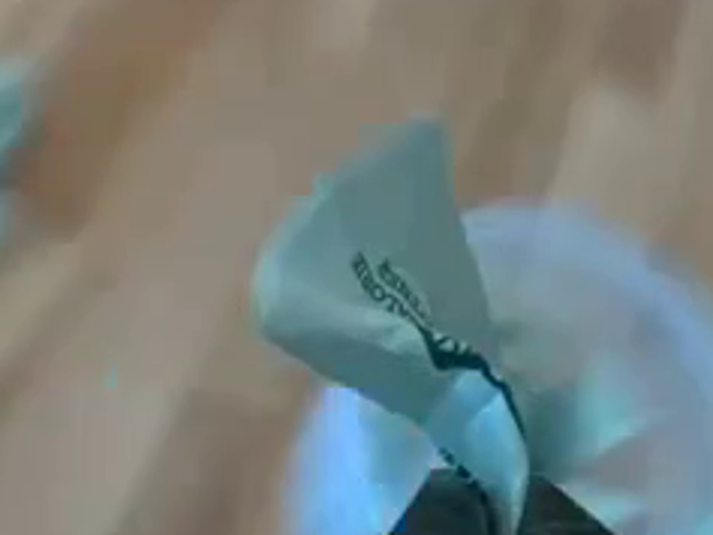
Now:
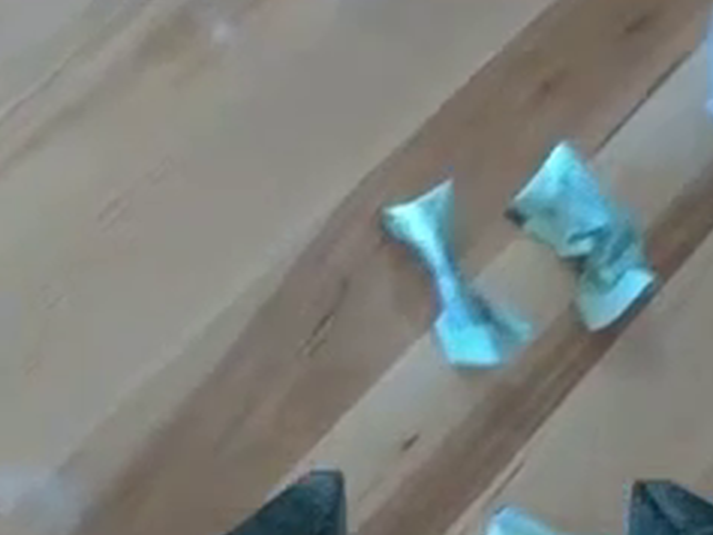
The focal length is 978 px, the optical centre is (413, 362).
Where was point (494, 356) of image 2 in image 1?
out of view
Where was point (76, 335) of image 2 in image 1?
out of view
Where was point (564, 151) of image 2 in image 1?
out of view
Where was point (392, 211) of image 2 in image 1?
out of view
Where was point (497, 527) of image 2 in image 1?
out of view
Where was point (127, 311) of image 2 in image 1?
out of view
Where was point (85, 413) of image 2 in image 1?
out of view
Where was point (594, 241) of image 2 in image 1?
out of view
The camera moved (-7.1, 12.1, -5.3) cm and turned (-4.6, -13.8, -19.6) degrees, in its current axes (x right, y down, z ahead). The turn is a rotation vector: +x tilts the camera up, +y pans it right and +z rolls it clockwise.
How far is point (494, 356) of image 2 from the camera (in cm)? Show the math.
Match in image 1: out of view, so can't triangulate
Estimated depth ≈ 27.3 cm
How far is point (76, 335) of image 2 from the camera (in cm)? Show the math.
Match in image 1: out of view, so can't triangulate
Estimated depth ≈ 25.8 cm
